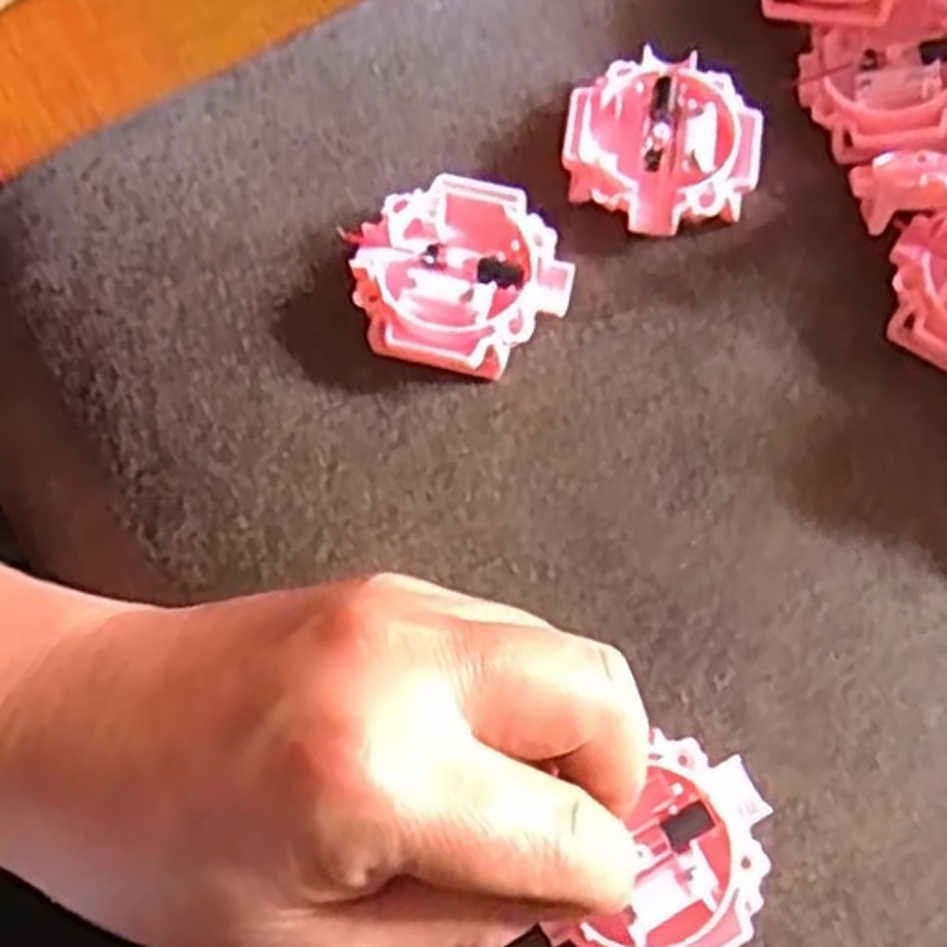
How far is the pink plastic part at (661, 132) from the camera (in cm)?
30.8
